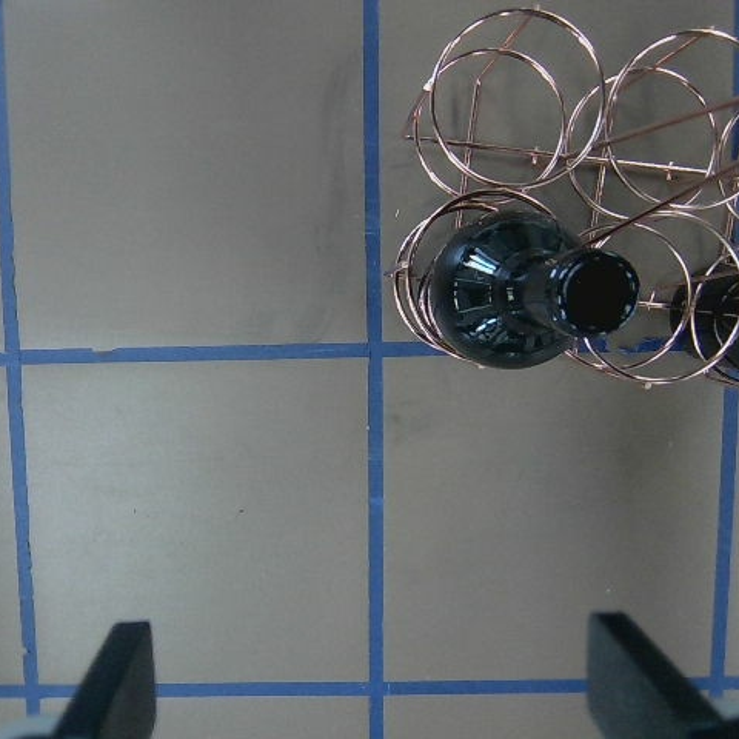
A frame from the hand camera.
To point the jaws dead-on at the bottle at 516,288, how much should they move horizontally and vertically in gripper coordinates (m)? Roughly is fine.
Go 0.07 meters to the right and 0.08 meters up.

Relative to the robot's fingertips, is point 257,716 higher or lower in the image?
In the image, point 257,716 appears lower than the robot's fingertips.

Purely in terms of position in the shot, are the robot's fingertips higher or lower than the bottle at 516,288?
In the shot, the robot's fingertips appear lower than the bottle at 516,288.

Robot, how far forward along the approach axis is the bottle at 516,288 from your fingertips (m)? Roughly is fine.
Approximately 0.12 meters.

